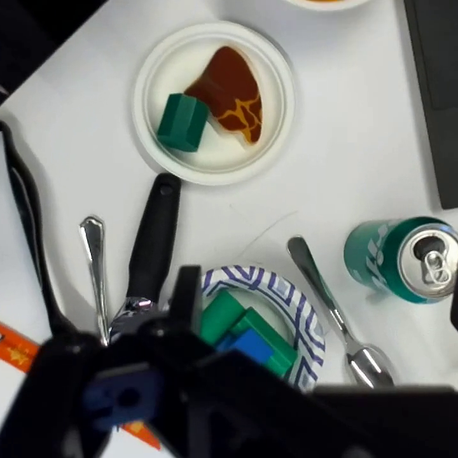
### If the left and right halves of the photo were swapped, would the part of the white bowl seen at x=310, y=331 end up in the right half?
No.

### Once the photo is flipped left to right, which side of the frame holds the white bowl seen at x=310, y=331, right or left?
Left.

